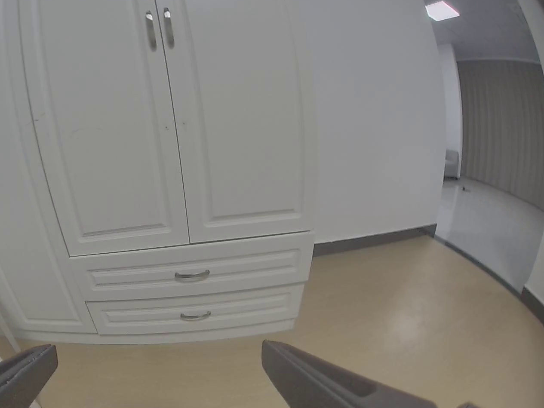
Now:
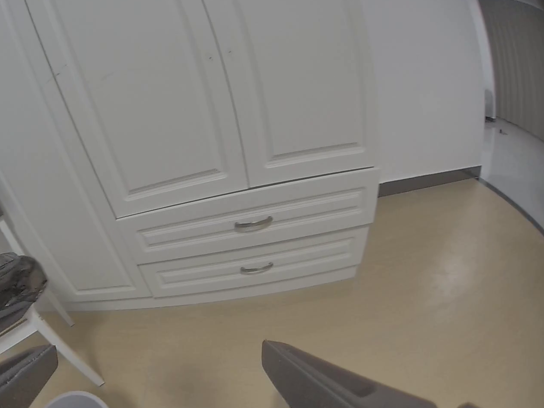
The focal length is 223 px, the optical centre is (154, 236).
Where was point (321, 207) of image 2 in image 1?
[256, 265]
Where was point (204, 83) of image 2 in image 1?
[158, 148]
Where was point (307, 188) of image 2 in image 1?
[242, 248]
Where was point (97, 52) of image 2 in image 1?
[71, 108]
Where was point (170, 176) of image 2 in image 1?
[121, 225]
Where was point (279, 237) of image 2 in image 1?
[216, 289]
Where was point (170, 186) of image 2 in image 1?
[120, 234]
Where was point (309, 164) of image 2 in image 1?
[246, 226]
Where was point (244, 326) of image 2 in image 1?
[181, 370]
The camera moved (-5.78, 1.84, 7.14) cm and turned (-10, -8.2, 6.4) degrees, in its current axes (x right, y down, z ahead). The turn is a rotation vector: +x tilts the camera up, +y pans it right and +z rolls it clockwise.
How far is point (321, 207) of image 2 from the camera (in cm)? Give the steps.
Match in image 1: (256, 265)
Lens distortion: too large to triangulate
Estimated depth ≈ 53.7 cm
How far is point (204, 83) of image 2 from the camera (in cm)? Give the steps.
Match in image 1: (158, 148)
Lens distortion: too large to triangulate
Estimated depth ≈ 44.3 cm
